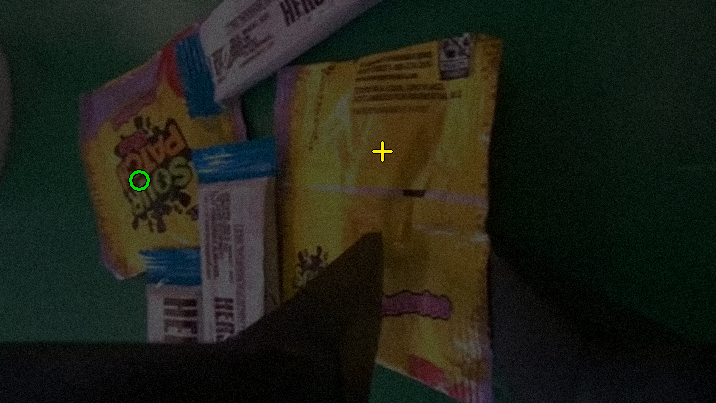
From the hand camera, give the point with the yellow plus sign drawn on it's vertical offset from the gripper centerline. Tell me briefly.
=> 1.0 inches up relative to the gripper axis.
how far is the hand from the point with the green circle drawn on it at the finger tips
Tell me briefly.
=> Around 4.2 inches to the point with the green circle drawn on it.
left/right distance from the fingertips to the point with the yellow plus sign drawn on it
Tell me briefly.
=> It's 0.5 inches to the left.
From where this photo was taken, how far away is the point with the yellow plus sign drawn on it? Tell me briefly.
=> Maybe 4.1 inches.
